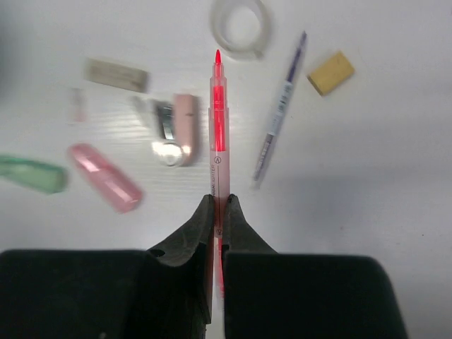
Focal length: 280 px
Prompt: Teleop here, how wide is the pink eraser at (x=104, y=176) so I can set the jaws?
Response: Approx. 27 mm

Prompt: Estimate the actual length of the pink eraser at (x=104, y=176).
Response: Approx. 86 mm

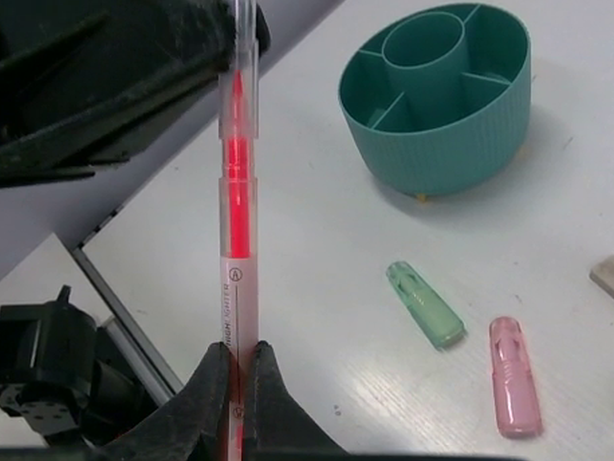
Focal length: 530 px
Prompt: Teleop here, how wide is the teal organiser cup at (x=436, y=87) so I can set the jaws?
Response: Approx. 150 mm

